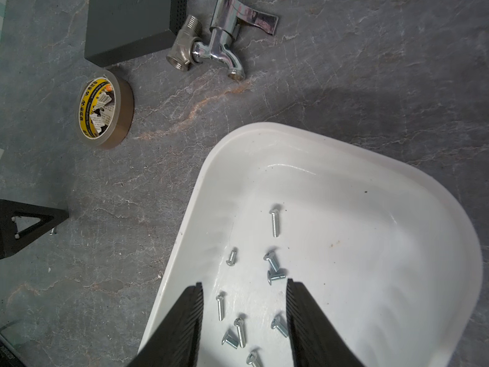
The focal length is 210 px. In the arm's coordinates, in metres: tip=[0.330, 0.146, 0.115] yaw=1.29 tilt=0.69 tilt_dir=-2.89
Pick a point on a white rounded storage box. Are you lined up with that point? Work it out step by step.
White rounded storage box: pixel (404, 201)
Where the gripper would land if lowered vertically: (290, 255)
Offset right in the picture ≈ 0.079 m
Offset up in the picture ≈ 0.044 m
Picture right, in the arm's axes = (cos(yaw), sin(yaw)) = (cos(1.29), sin(1.29)) = (0.277, 0.961)
Picture up, in the arm's axes = (-sin(yaw), cos(yaw)) = (-0.961, 0.277)
Move = offset right * picture right + offset up * picture up = 0.079 * (0.277, 0.961) + 0.044 * (-0.961, 0.277) = (-0.020, 0.088) m
Goal = tip + move = (0.330, 0.146) + (-0.020, 0.088) = (0.310, 0.234) m
Length of the move = sqrt((-0.020)^2 + 0.088^2) = 0.090 m
Lined up (within 0.02 m)? 0.090 >= 0.02, so no
